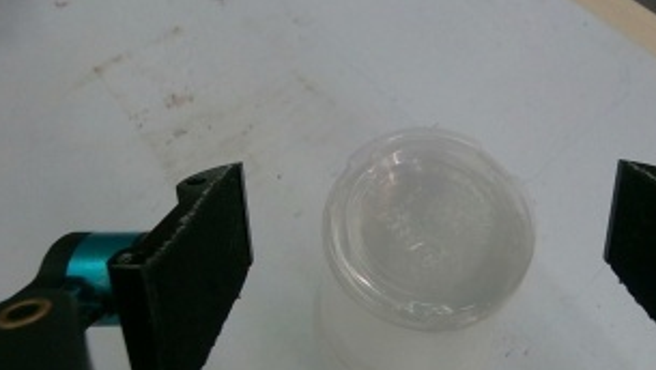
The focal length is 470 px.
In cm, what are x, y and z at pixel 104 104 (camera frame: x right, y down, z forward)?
(-16.7, -6.1, 36.8)

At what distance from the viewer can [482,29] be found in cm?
38.1

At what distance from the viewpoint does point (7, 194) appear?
13.21 inches

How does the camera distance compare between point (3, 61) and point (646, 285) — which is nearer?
point (646, 285)

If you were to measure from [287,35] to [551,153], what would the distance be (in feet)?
0.756

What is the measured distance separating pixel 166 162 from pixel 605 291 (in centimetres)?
30.0

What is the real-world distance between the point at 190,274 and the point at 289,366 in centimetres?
20.8

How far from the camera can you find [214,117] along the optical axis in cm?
35.5

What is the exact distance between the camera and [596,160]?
313 mm

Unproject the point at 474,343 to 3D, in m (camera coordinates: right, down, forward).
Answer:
(0.083, 0.089, 0.259)

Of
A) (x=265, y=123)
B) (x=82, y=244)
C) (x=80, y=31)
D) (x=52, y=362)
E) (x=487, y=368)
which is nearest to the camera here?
(x=52, y=362)

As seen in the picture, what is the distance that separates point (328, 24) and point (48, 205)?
246 mm

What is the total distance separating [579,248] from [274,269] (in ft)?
0.635

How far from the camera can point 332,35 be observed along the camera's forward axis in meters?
0.388

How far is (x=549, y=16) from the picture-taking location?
0.383m

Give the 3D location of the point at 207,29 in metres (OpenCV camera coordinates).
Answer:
(-0.100, -0.131, 0.400)

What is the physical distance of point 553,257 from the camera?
28.3 centimetres

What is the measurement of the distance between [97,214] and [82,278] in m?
0.272

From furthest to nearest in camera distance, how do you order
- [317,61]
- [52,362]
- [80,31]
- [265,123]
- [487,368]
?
1. [80,31]
2. [317,61]
3. [265,123]
4. [487,368]
5. [52,362]

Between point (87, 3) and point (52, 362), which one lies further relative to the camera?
point (87, 3)

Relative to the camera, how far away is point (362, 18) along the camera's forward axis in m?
0.395

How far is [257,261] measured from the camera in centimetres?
29.8

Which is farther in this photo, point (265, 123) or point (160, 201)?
point (265, 123)
